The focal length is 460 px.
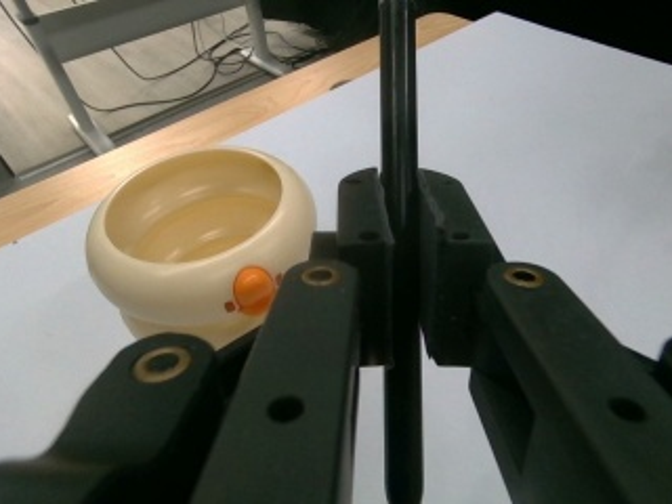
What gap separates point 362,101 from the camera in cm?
45.7

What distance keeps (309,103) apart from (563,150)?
0.804 feet

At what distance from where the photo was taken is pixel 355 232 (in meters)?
0.09

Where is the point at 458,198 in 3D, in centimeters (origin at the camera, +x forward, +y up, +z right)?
(9.9, 1.2, 2.7)

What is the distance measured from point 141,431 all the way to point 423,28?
0.67 metres

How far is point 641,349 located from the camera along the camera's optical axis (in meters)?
0.24

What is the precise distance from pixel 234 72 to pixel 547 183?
1.91 m

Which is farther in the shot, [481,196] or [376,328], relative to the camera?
[481,196]

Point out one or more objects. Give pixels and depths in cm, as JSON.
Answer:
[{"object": "orange knob", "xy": [253, 284], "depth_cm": 18.3}, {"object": "stick", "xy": [395, 95], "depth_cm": 10.9}, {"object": "bowl", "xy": [185, 225], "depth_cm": 25.6}]

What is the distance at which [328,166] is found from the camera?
1.258 feet

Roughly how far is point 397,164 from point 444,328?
4.2 cm

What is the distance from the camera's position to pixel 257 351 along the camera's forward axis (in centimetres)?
6.3

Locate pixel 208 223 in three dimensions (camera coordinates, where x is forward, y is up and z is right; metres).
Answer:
(0.261, 0.016, -0.070)

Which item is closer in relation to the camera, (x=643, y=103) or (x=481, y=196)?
(x=481, y=196)

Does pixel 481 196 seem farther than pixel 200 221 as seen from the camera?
Yes

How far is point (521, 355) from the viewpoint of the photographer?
0.06 metres

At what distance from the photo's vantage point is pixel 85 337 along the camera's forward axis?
28.5cm

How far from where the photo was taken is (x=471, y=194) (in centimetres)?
34.6
